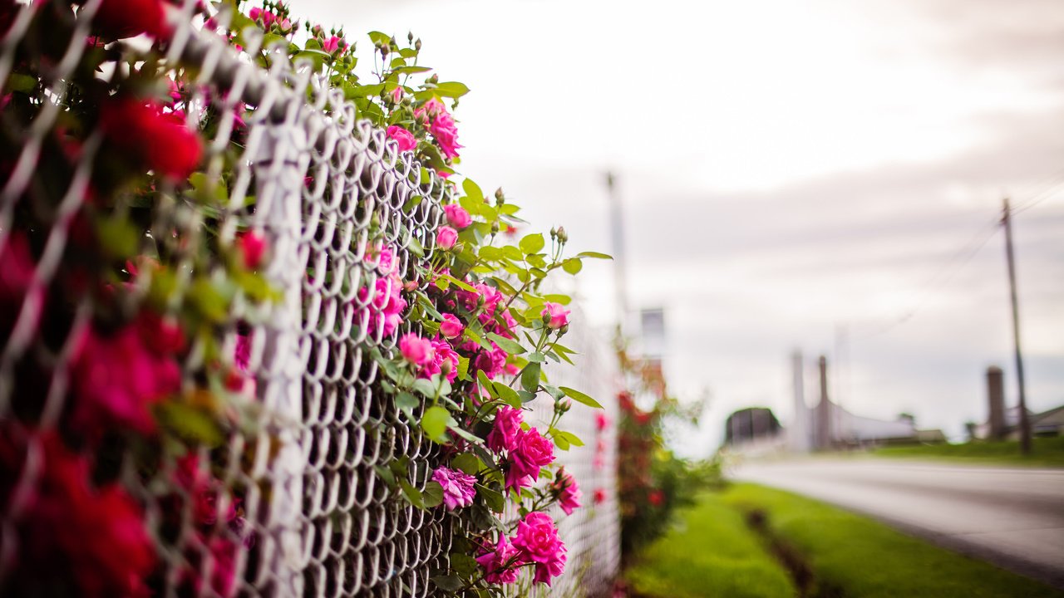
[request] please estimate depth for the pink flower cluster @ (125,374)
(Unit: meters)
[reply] 0.461 m.
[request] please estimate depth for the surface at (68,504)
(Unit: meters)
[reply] 0.453 m.
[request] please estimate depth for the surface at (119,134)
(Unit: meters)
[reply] 0.473 m.
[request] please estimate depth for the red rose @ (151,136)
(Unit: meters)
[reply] 0.475 m.
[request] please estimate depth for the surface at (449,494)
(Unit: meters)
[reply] 0.701 m.
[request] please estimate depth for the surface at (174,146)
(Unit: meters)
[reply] 0.477 m.
